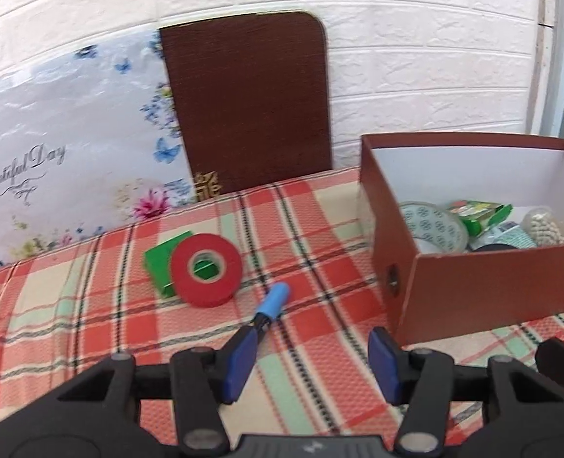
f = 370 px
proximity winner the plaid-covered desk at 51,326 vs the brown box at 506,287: The brown box
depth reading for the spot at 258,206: 44 centimeters
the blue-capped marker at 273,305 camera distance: 30 centimeters
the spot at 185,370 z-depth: 9 centimeters
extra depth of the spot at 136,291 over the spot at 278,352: 7 centimeters
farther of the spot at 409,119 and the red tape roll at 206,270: The spot at 409,119
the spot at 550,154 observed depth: 34 centimeters
